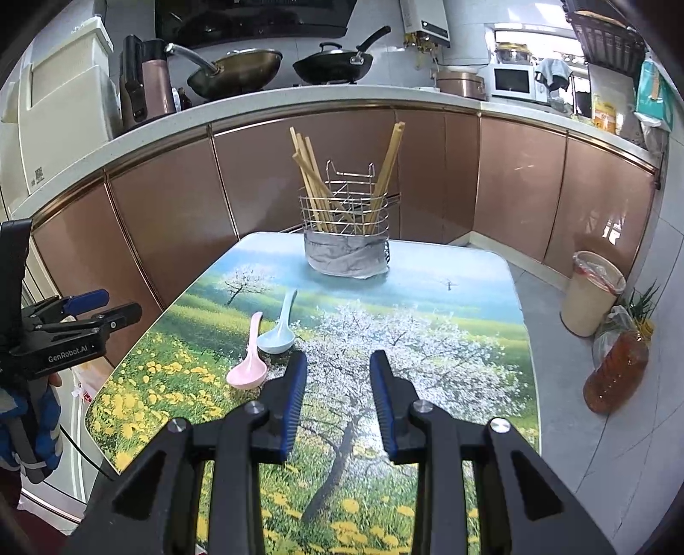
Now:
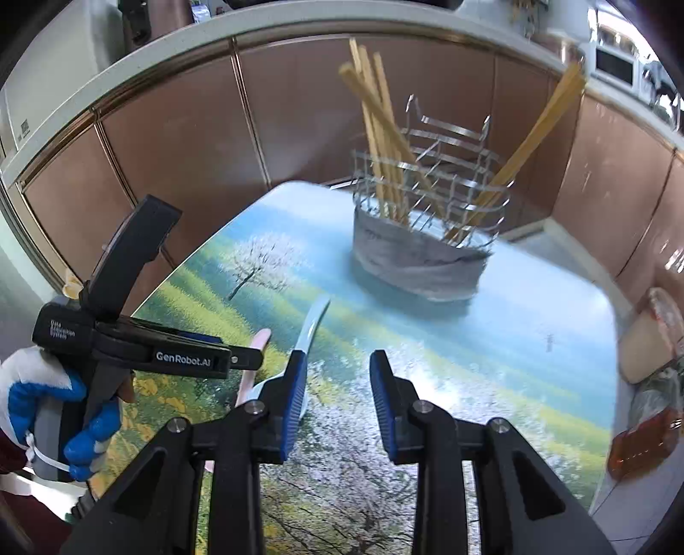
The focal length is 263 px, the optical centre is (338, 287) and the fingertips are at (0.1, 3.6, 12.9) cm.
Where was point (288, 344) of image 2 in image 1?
[275, 317]
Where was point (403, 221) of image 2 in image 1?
[332, 230]
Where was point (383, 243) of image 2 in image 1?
[323, 247]
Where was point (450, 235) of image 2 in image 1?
[358, 230]
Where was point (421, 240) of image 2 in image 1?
[344, 238]
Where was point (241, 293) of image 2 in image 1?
[236, 299]
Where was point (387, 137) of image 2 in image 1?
[317, 186]
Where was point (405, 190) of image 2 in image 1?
[330, 212]
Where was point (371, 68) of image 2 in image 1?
[304, 147]
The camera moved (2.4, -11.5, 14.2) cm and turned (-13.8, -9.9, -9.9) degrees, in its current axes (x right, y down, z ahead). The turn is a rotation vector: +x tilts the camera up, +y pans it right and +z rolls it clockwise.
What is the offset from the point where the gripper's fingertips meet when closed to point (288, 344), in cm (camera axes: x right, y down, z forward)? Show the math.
Match in image 1: (275, 317)
Lens distortion: small
Without the rotation = (275, 317) rotated by (13.8, 9.9, 9.9) degrees = (323, 246)
Disparity in y = 246 - 344 = -98 px
Pixels from centre = 246 - 287 = -41 px
Depth = (focal length * move down - pixels from centre * move ahead) / disparity = (263 * (-11.5) - (-41) * 14.2) / (-98) = (-3024.5 - (-582.2)) / (-98) = -2442.3 / (-98) = 24.9 cm
Right of the camera: about -4.9 cm
Down from the camera: about 5.5 cm
From the fingertips = (right, down, depth) - fingertips = (-4.9, 5.5, 24.9) - (0.1, 3.6, 12.9) = (-5.0, 1.9, 12.0) cm
Would closing now pinch that exact spot? no
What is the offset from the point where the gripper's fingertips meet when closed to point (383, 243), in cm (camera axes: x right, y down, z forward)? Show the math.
Match in image 1: (323, 247)
Lens distortion: small
Without the rotation = (323, 247) rotated by (13.8, 9.9, 9.9) degrees = (383, 180)
Disparity in y = 180 - 243 = -63 px
Pixels from centre = 180 - 287 = -107 px
Depth = (focal length * move down - pixels from centre * move ahead) / disparity = (263 * (-11.5) - (-107) * 14.2) / (-63) = (-3024.5 - (-1519.4)) / (-63) = -1505.1 / (-63) = 23.9 cm
Right of the camera: about 4.2 cm
Down from the camera: about -4.1 cm
From the fingertips = (right, down, depth) - fingertips = (4.2, -4.1, 23.9) - (0.1, 3.6, 12.9) = (4.1, -7.7, 11.0) cm
Would closing now pinch that exact spot? no
